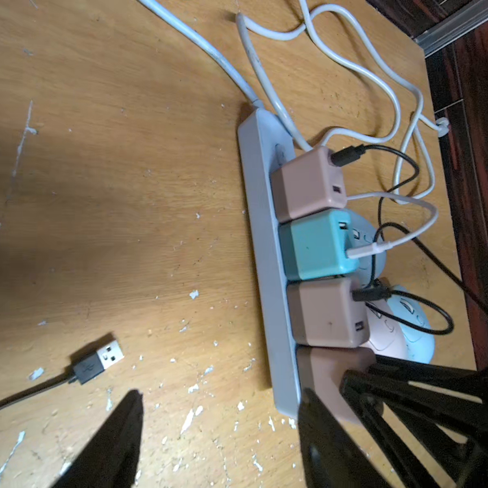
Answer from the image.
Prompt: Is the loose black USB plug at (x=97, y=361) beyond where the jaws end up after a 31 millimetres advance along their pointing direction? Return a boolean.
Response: true

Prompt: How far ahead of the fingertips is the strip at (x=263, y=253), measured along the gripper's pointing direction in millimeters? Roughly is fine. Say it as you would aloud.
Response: one hundred twenty-nine millimetres

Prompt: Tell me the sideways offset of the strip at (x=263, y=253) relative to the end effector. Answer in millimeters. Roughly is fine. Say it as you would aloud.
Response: right: thirty-eight millimetres

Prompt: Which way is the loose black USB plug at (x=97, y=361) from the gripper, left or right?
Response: left

